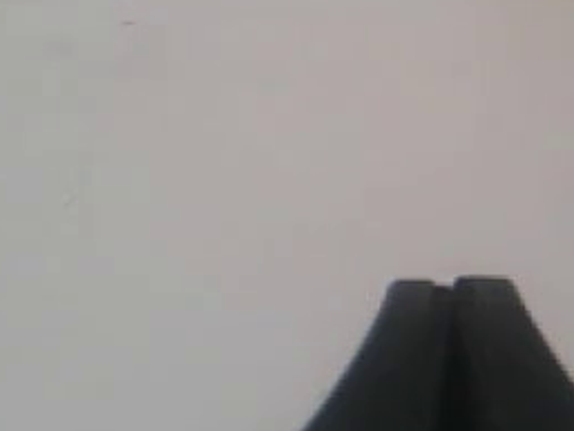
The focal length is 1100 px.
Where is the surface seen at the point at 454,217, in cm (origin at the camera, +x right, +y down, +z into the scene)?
(7.2, 0.2, 47.5)

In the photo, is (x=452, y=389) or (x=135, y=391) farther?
(x=135, y=391)

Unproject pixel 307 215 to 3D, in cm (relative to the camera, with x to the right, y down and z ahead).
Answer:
(0.9, 0.0, 48.7)

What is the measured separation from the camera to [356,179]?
0.507 meters

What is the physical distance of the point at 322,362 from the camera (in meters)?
0.407

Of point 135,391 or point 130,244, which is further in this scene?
point 130,244

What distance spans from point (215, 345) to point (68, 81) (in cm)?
24.7

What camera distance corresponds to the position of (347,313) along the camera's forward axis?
1.405ft

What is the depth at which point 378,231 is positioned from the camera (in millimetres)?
472

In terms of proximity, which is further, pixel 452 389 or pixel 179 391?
pixel 179 391

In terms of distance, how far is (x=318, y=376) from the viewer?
402 millimetres

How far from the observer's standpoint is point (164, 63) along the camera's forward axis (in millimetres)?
627

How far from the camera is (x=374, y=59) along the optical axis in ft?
2.013

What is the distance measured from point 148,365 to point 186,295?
38 mm

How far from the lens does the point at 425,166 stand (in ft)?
1.678

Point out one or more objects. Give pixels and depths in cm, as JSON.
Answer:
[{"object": "table", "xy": [59, 233], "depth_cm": 49.2}]

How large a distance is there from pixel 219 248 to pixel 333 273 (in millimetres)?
52

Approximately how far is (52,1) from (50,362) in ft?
1.155
